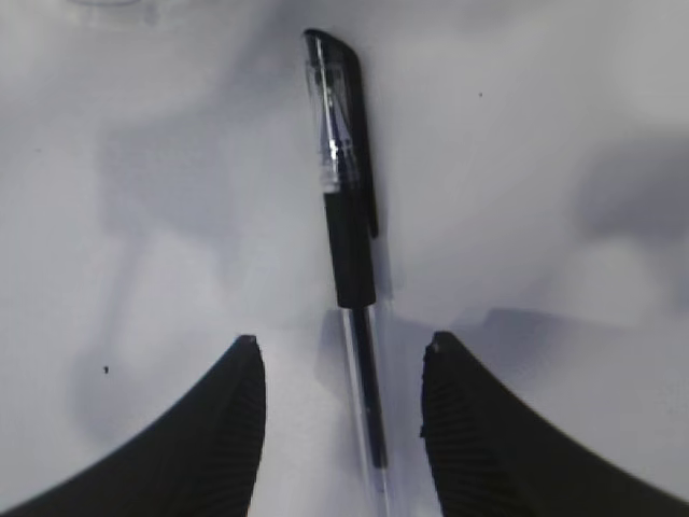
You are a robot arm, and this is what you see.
Input: The pen seen at 350,242: still ahead of the fingertips after they advance 1.9 in in the direction they face?
Output: no
Input: Going by the picture from the wrist, should the gripper shift up or shift down to point at the pen seen at 350,242?
Output: up
